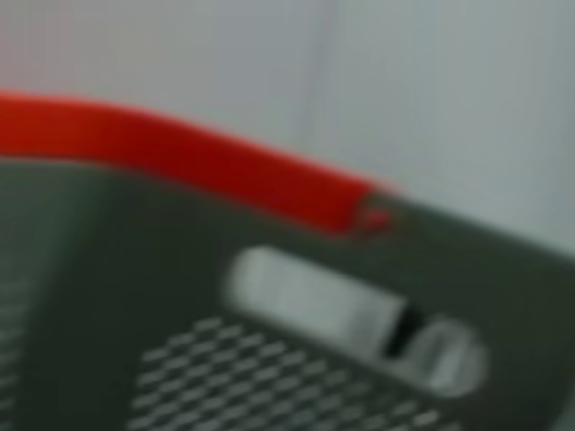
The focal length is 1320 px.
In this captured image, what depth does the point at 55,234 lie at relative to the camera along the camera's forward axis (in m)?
0.518

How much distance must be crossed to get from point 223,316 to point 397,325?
0.774 feet

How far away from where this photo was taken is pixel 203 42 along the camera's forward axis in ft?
1.981

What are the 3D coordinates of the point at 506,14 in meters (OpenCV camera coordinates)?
(0.133, -0.123, 0.817)

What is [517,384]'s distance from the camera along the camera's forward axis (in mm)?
444

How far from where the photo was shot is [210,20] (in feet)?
1.983

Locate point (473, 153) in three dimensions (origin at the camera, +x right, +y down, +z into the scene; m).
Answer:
(0.116, -0.039, 0.827)

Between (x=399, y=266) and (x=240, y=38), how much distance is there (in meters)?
0.194

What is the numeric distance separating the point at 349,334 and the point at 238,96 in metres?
0.192

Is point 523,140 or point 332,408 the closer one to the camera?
point 332,408

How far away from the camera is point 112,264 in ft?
1.726

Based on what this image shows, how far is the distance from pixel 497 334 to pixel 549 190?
0.497 metres

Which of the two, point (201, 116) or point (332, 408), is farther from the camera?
point (201, 116)

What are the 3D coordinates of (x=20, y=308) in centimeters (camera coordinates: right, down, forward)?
(-10.5, 3.6, 51.8)

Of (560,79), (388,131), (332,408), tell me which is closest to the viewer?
(332,408)

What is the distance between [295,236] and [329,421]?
7.0 centimetres

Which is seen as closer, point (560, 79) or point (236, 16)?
point (236, 16)

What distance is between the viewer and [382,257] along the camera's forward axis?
1.557 ft

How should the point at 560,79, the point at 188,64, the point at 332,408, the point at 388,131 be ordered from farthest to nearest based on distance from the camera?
the point at 560,79
the point at 388,131
the point at 188,64
the point at 332,408

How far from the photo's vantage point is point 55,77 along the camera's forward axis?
545mm

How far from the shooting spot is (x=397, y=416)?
475 millimetres

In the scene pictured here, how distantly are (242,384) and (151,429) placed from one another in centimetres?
4.7

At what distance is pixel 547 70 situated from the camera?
0.879 m
